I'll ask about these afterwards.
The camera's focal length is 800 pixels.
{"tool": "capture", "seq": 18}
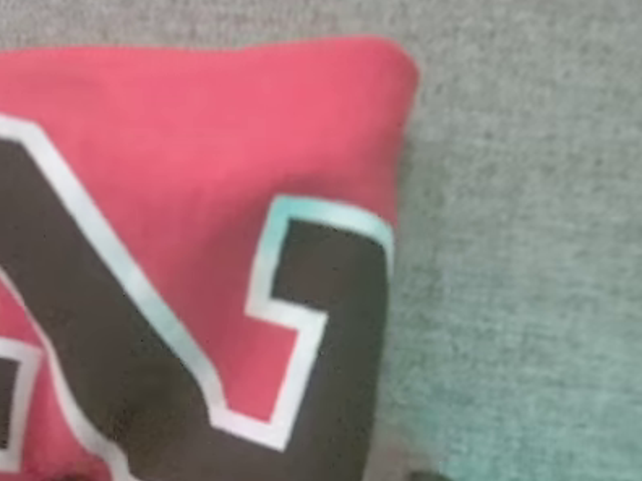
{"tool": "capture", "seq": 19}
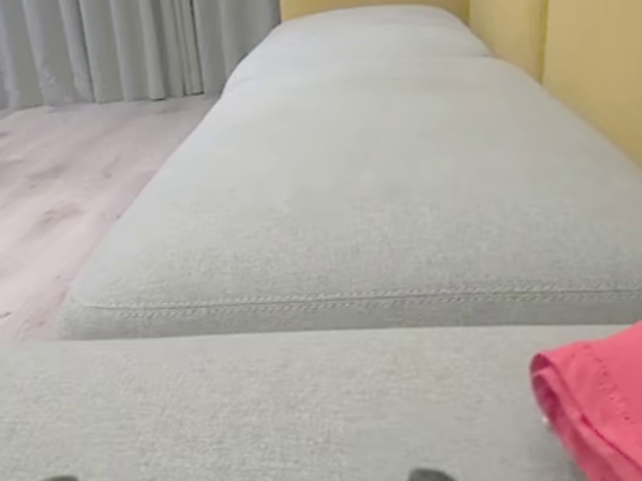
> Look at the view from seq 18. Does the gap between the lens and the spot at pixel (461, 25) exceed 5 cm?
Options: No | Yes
Yes
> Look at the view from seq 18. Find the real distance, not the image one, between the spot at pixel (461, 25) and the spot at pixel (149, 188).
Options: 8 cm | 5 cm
5 cm
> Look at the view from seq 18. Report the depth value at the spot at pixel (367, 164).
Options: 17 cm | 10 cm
10 cm
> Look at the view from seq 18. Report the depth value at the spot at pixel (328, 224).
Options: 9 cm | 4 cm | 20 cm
9 cm
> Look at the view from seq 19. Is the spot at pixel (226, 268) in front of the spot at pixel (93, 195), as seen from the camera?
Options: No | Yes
Yes
